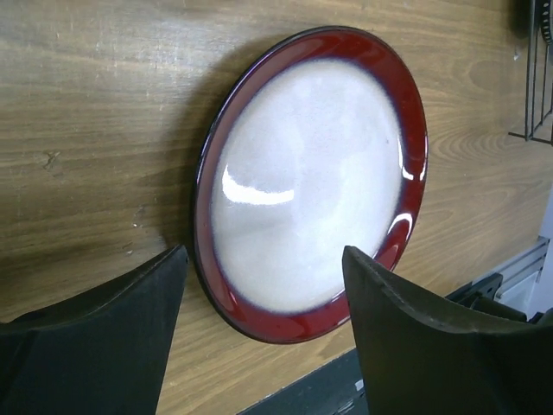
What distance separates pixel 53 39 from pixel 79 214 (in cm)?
7.1

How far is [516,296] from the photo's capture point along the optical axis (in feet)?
1.989

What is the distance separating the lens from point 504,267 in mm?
535

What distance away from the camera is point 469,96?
0.331m

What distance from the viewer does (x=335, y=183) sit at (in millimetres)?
241

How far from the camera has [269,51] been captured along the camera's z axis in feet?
0.526

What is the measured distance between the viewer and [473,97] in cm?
33.8

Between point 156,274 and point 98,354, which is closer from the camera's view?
point 98,354

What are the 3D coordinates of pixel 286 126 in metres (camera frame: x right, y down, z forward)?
(0.005, -0.052, 0.205)

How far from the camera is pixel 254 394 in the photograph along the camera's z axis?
0.831 ft

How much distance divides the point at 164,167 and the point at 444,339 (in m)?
0.146

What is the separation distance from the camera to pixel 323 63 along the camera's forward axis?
0.200 meters

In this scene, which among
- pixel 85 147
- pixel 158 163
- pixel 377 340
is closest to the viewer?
pixel 377 340

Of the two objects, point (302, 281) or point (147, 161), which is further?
point (302, 281)

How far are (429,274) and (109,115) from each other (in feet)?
1.170

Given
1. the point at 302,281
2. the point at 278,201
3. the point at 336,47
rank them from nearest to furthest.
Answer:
the point at 336,47 < the point at 278,201 < the point at 302,281

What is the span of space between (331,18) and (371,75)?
4.4cm

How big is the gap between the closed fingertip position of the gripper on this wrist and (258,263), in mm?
73

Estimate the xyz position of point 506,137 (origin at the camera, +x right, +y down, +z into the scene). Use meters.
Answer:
(0.280, -0.092, 0.411)

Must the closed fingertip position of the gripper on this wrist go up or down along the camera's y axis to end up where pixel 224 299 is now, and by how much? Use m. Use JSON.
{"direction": "down", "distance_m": 0.030}

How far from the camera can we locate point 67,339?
0.220ft

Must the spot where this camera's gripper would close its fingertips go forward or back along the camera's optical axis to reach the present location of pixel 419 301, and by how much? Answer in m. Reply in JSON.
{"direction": "back", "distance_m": 0.064}

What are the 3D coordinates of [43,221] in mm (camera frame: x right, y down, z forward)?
(-100, 4, 143)

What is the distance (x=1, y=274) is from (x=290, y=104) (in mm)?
165

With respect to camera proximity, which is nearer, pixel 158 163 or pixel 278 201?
pixel 158 163

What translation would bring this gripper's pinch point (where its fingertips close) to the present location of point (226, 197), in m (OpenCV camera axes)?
(-0.023, -0.027, 0.043)

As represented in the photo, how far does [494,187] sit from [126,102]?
0.442 metres
